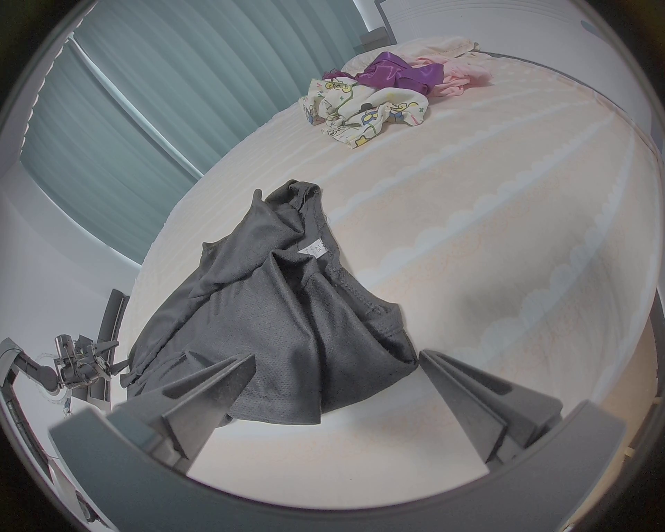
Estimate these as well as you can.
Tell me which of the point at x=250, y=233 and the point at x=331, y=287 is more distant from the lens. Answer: point at x=250, y=233
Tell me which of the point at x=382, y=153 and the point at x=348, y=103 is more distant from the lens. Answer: point at x=348, y=103
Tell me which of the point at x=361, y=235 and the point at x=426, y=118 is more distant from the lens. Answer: point at x=426, y=118
